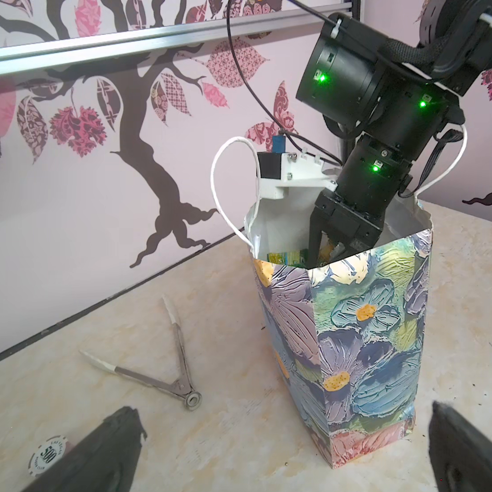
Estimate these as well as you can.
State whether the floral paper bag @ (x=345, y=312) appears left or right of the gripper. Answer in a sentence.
Measured against the claw, the floral paper bag lies right.
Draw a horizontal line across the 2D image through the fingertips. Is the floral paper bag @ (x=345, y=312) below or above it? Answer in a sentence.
The floral paper bag @ (x=345, y=312) appears above the fingertips in the 2D image.
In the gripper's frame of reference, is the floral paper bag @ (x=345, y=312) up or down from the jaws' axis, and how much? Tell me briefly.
The gripper should go 61 millimeters down.
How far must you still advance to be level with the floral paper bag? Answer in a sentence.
Counting only the direction the gripper points, the floral paper bag is ahead of the jaw tips by 136 millimeters.
